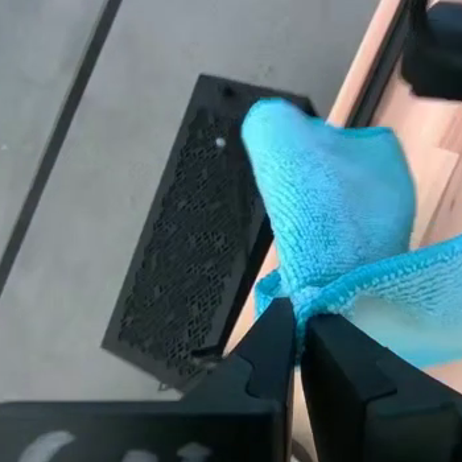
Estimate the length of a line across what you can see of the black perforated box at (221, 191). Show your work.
Physical size ≈ 58.9 cm
Edges: (155, 377), (260, 86)
Size in pixels = sqrt((260 - 155)^2 + (377 - 86)^2) = 309 px
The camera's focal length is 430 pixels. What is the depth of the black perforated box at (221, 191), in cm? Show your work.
Depth = focal length * physical size / size in pixels = 430 * 58.9 / 309 = 82.0 cm
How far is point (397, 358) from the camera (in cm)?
7.0
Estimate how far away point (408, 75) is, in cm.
22.3
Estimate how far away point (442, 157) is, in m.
0.42
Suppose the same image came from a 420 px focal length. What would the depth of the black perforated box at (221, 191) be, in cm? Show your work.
Depth = focal length * physical size / size in pixels = 420 * 58.9 / 309 = 80.1 cm
